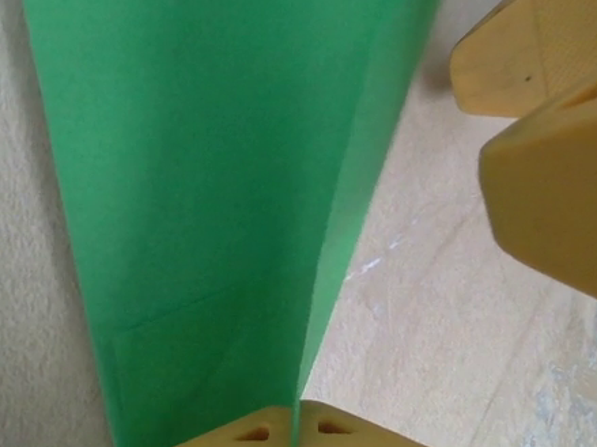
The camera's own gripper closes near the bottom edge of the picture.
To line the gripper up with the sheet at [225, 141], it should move 1 cm to the left and 4 cm up.
